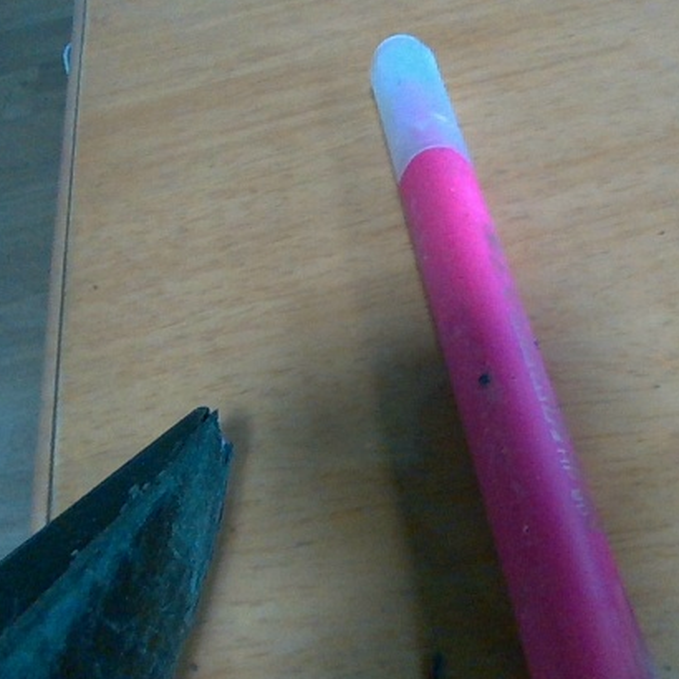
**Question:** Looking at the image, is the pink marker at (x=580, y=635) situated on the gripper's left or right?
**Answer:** Right.

